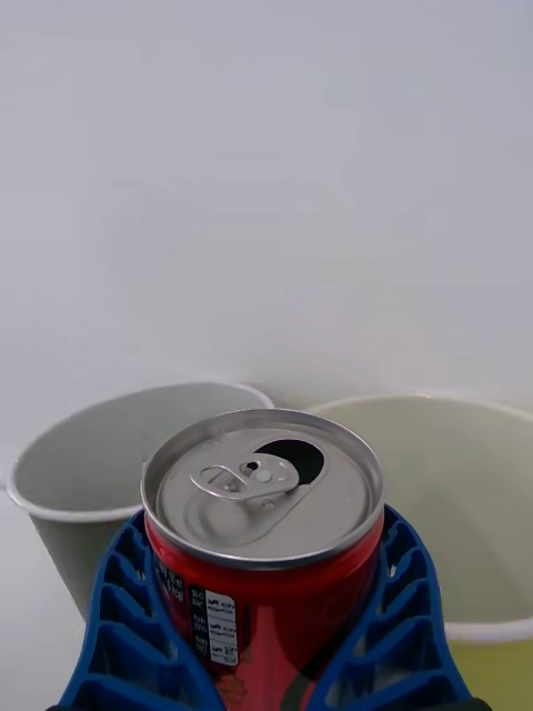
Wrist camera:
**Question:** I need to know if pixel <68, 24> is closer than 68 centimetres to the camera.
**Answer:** Yes

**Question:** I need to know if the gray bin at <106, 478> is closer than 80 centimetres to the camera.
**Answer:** Yes

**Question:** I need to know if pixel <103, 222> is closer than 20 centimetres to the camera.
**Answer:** No

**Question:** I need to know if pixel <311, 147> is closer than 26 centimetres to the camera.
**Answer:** No

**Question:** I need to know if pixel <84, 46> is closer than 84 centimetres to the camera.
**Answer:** Yes

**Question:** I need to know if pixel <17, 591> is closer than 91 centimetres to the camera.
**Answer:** Yes

